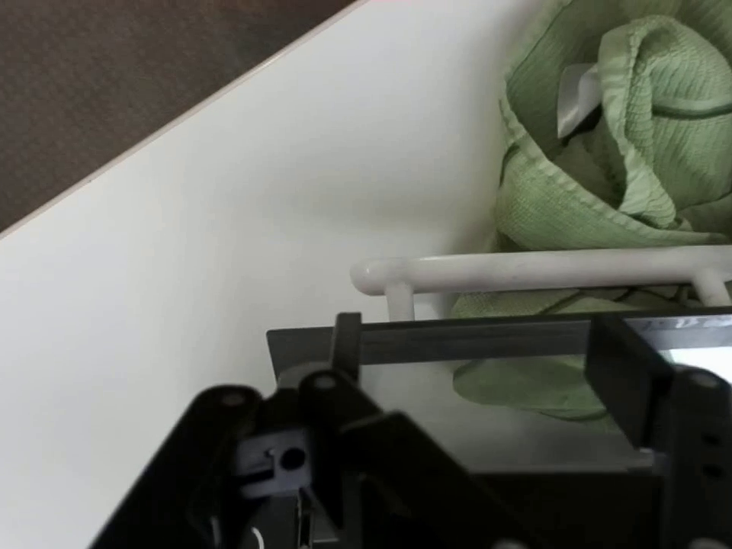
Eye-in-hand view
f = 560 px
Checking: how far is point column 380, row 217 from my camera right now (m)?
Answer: 0.304 m
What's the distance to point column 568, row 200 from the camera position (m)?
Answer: 0.249 m
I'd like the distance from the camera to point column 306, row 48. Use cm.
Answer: 26.3 cm
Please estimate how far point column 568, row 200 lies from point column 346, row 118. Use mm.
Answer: 114 mm
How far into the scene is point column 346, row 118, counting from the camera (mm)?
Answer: 279 mm
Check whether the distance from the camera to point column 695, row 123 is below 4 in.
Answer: no
